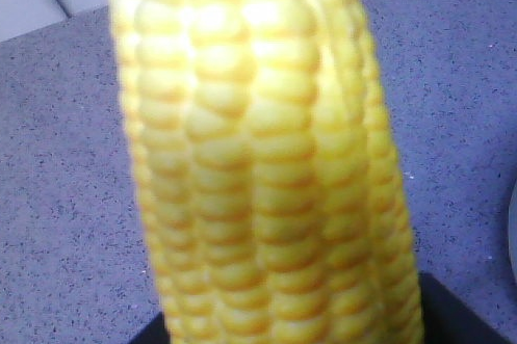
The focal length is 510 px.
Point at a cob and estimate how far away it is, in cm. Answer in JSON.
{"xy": [265, 156], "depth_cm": 7.2}
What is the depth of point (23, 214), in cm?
46.1
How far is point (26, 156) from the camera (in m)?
0.48
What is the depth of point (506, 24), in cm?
47.4
